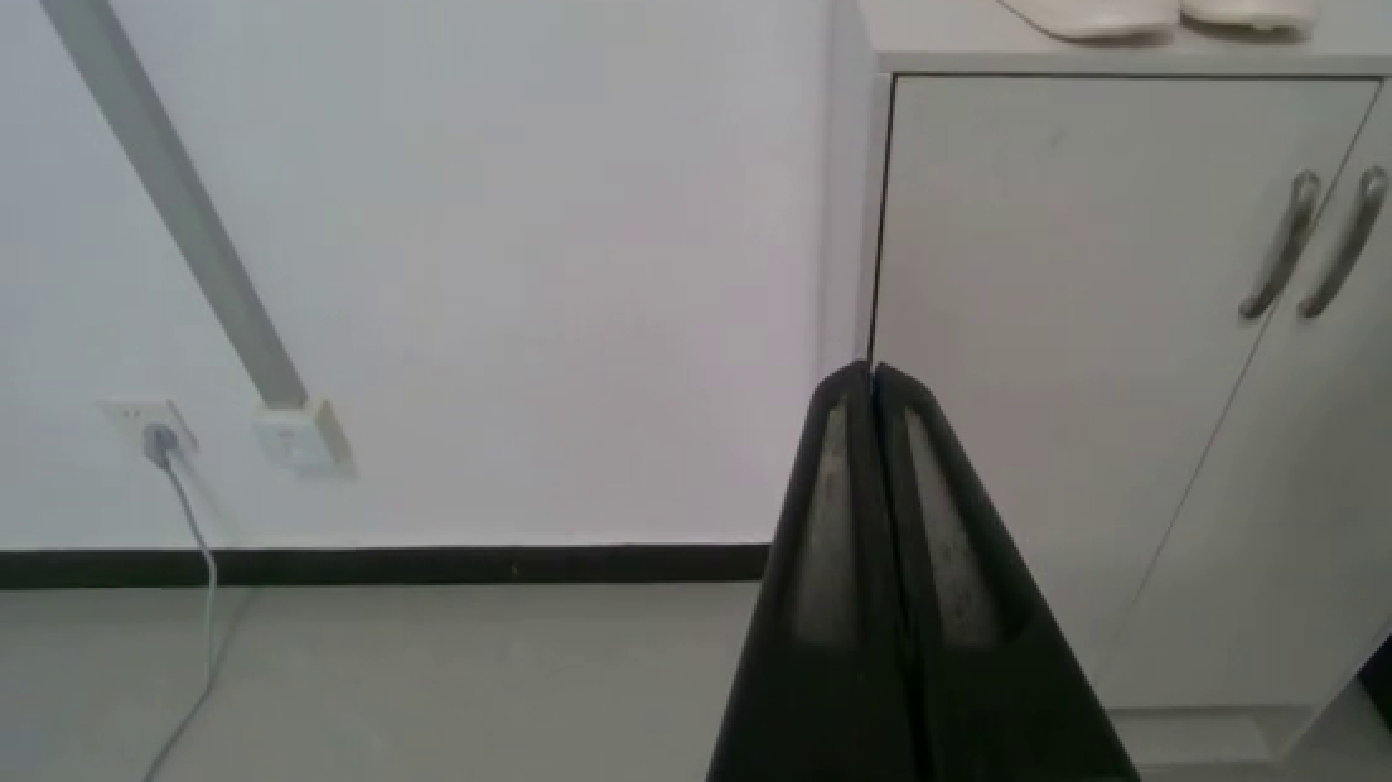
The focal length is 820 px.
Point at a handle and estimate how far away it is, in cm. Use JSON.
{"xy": [1307, 187], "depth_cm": 38.2}
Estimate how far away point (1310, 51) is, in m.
0.354
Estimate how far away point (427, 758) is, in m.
0.753
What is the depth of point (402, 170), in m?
0.594
